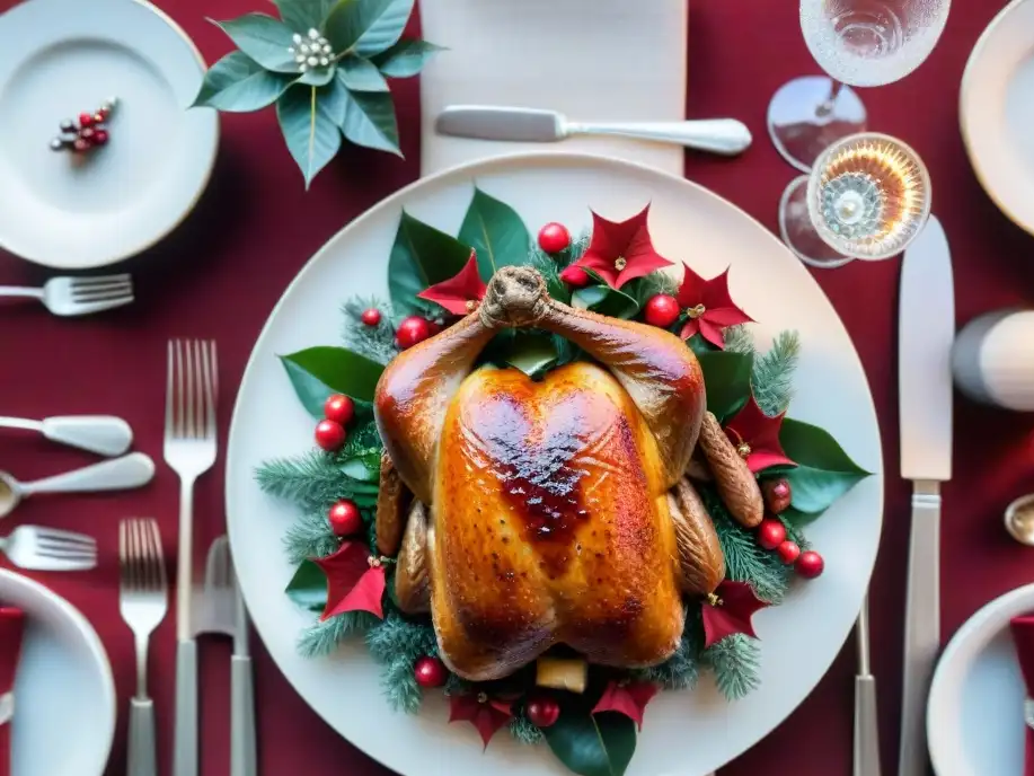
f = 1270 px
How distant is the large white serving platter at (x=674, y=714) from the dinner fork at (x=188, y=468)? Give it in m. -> Straight line: 0.283 m.
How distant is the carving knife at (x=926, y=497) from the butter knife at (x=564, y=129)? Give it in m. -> Straight line: 0.268 m.
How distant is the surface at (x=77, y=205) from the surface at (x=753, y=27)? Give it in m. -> Straight line: 0.368 m.
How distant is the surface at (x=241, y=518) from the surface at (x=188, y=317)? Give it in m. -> Straight line: 0.118 m.
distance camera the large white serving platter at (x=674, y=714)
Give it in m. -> 0.638 m from the camera.
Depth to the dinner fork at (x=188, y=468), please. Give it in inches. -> Roughly 26.2 in from the viewpoint.
